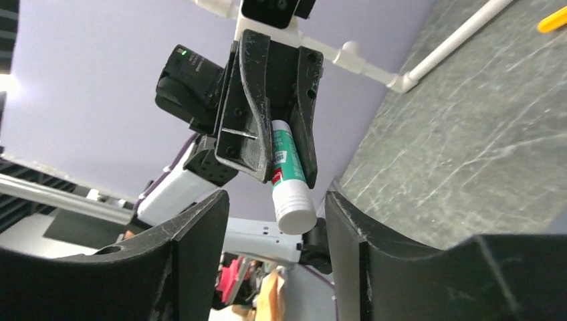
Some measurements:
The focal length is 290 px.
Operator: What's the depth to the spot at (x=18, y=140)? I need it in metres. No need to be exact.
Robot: 0.77 m.
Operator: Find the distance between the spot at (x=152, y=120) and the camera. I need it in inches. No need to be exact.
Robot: 30 in.
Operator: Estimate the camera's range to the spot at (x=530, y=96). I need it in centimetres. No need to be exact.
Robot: 38 cm.
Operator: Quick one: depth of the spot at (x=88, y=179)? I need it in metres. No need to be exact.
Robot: 0.82 m.
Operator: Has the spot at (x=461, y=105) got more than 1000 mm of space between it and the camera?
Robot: No.
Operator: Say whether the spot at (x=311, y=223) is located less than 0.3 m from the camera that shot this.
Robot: Yes.
